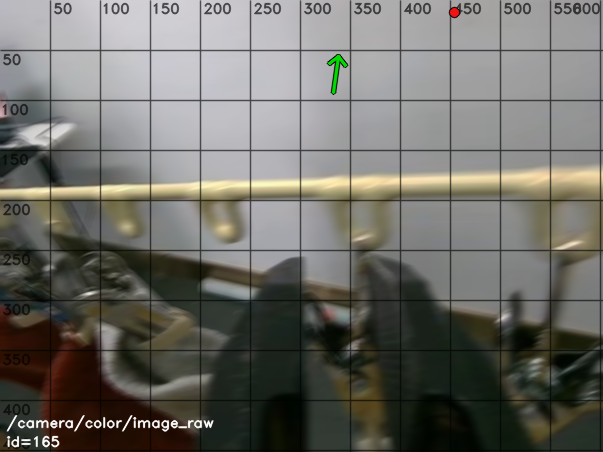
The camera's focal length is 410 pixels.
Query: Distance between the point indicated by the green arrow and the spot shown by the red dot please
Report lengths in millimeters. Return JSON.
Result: {"estimate_mm": 206}
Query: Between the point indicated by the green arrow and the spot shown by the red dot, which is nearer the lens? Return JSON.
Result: {"estimate": "spot shown by the red dot"}
